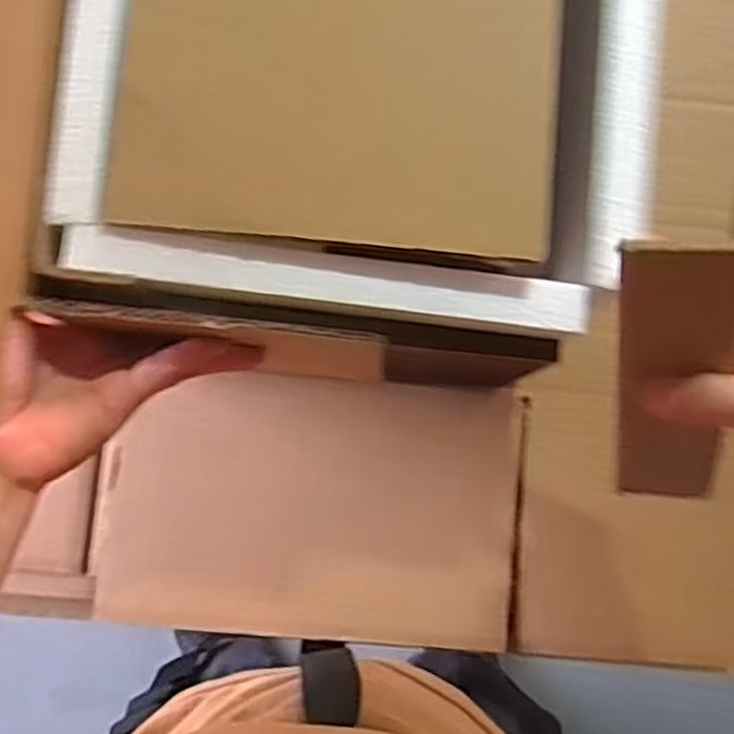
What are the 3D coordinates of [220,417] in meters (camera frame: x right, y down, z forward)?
(-0.102, 0.034, 0.561)

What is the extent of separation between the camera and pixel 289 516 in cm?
55.9

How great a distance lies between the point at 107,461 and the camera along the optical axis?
1.808 ft

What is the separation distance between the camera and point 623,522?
54.9cm

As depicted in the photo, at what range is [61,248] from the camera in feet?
1.27

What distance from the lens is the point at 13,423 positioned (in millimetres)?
369

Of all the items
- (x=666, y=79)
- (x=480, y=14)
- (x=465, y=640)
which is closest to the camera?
(x=480, y=14)

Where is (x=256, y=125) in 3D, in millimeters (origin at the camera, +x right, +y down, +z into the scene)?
(-56, -123, 398)

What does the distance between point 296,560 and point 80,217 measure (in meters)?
0.28

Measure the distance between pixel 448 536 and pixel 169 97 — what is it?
0.34 m

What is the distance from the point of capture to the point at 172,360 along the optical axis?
40.3 cm

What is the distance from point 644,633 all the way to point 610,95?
358mm

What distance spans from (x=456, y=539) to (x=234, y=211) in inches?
11.16

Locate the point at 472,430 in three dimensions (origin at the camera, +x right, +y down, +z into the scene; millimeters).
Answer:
(75, 43, 564)

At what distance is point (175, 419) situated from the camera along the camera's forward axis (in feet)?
1.82

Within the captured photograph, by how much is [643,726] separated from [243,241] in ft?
3.83

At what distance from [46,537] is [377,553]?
22.5 cm

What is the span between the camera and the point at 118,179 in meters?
0.39

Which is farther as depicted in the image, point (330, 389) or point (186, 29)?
point (330, 389)

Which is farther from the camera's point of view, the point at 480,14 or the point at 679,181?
the point at 679,181

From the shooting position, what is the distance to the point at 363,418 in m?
0.57

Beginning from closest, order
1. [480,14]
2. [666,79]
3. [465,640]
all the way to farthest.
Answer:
[480,14] < [465,640] < [666,79]
